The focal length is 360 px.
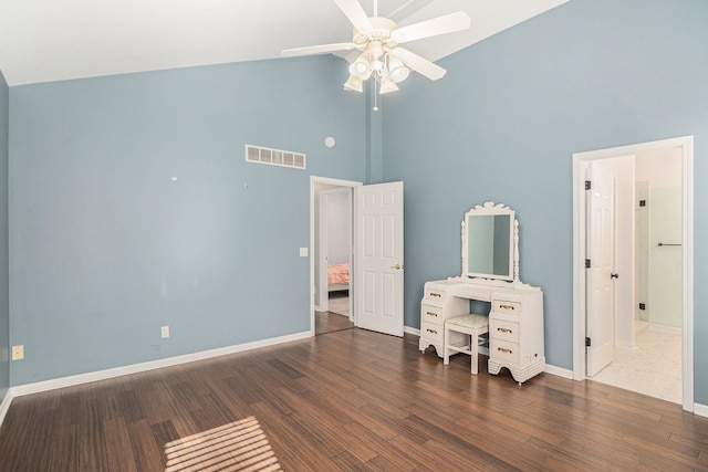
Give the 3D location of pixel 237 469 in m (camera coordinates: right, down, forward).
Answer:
(-0.67, 1.35, 2.07)

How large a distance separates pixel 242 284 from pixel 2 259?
2043 millimetres

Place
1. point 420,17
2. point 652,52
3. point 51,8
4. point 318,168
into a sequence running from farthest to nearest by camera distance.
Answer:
point 318,168 > point 420,17 > point 652,52 > point 51,8

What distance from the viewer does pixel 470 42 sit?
4.11 meters

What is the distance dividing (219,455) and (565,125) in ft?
12.8

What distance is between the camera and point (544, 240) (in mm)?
3572

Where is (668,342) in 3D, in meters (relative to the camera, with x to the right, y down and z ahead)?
(3.85, 1.30, 4.37)

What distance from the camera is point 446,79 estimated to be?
4445 mm

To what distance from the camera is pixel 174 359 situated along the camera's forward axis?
12.2 ft

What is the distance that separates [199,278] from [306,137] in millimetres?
2212

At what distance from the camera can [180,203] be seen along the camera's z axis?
3768 millimetres

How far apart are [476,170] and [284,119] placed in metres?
2.43

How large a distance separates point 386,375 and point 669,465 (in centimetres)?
204

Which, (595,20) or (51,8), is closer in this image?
(51,8)

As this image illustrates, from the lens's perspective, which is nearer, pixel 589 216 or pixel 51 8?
pixel 51 8

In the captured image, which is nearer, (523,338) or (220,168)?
(523,338)

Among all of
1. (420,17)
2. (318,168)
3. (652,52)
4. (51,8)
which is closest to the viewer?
(51,8)

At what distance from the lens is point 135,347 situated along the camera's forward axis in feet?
11.5

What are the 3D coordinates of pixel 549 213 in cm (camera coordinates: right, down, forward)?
(193, -22, 353)

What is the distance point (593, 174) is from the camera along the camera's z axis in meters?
3.37

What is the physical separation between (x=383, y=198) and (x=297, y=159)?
1.27 metres

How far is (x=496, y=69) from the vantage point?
3.91 meters

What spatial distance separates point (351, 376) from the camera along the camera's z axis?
11.2 ft
